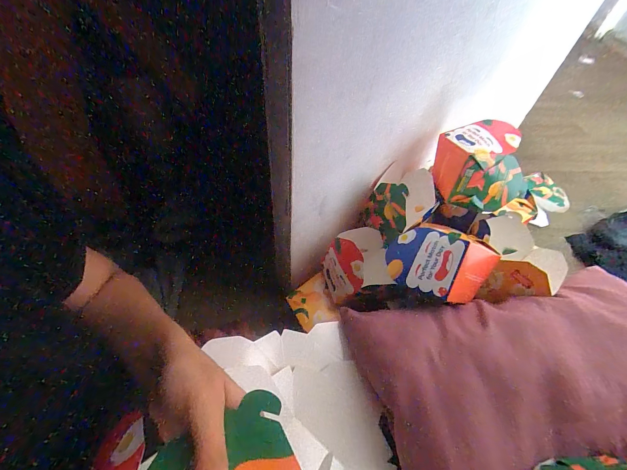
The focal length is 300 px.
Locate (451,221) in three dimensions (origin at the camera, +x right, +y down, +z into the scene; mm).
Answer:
(259, -26, 555)

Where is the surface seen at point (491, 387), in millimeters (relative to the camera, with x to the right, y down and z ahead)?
(210, 179, 347)

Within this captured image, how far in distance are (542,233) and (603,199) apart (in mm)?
368

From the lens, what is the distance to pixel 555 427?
1.077 ft

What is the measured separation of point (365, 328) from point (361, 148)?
0.26 m

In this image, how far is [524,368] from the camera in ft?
1.15

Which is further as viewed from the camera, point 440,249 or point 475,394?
point 440,249

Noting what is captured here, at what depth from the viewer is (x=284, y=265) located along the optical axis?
0.52 meters

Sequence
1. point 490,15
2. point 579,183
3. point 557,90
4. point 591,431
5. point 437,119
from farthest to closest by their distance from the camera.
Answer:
point 557,90 > point 579,183 > point 437,119 > point 490,15 > point 591,431

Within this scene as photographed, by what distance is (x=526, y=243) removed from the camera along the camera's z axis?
51.9 centimetres

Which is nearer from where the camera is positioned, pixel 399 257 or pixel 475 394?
pixel 475 394

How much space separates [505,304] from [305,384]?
12.16 inches

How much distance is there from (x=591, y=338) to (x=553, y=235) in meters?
0.56

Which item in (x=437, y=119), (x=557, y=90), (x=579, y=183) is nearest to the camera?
(x=437, y=119)

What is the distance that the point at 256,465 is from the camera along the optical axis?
0.17m

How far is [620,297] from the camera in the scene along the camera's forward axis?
445 millimetres

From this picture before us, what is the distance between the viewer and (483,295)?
0.48 meters

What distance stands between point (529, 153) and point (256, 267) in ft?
3.52

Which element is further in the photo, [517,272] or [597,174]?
[597,174]

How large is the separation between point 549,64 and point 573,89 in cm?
83.9

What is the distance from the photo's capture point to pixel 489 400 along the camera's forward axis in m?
0.34

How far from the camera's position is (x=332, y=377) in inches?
16.47

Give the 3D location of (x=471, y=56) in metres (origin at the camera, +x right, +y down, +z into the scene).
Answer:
(0.257, -0.291, 0.482)
